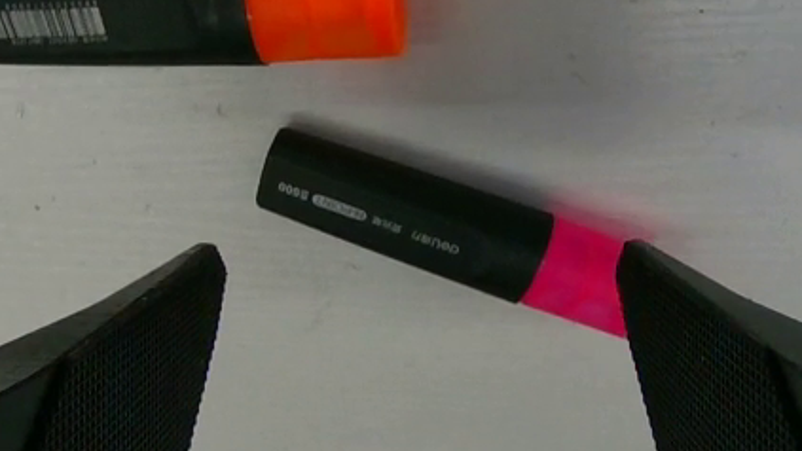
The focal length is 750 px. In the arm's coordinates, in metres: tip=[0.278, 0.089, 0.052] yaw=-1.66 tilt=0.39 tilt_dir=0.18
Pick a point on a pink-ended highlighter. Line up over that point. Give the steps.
Pink-ended highlighter: pixel (450, 232)
Where the gripper would land: (441, 133)
Gap right in the image ≈ 0.004 m
Gap up in the image ≈ -0.019 m
Image right, in the arm's axes = (cos(yaw), sin(yaw)) = (cos(-1.66), sin(-1.66)) = (-0.089, -0.996)
Image up, in the arm's axes = (-sin(yaw), cos(yaw)) = (0.996, -0.089)
Move = gap right * image right + gap up * image up = 0.004 * (-0.089, -0.996) + (-0.019) * (0.996, -0.089) = (-0.019, -0.002) m
Goal = tip + move = (0.278, 0.089) + (-0.019, -0.002) = (0.259, 0.087) m
Length of the move = sqrt((-0.019)^2 + (-0.002)^2) = 0.019 m
Lined up before moving (within 0.02 m)? 0.019 < 0.02, so yes
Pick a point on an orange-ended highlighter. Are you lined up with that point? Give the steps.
Orange-ended highlighter: pixel (184, 4)
Where the gripper would land: (441, 133)
Gap right in the image ≈ -0.056 m
Gap up in the image ≈ 0.037 m
Image right, in the arm's axes = (cos(yaw), sin(yaw)) = (cos(-1.66), sin(-1.66)) = (-0.089, -0.996)
Image up, in the arm's axes = (-sin(yaw), cos(yaw)) = (0.996, -0.089)
Move = gap right * image right + gap up * image up = -0.056 * (-0.089, -0.996) + 0.037 * (0.996, -0.089) = (0.042, 0.052) m
Goal = tip + move = (0.278, 0.089) + (0.042, 0.052) = (0.320, 0.141) m
Length of the move = sqrt(0.042^2 + 0.052^2) = 0.067 m
Lined up (within 0.02 m)? 0.067 >= 0.02, so no
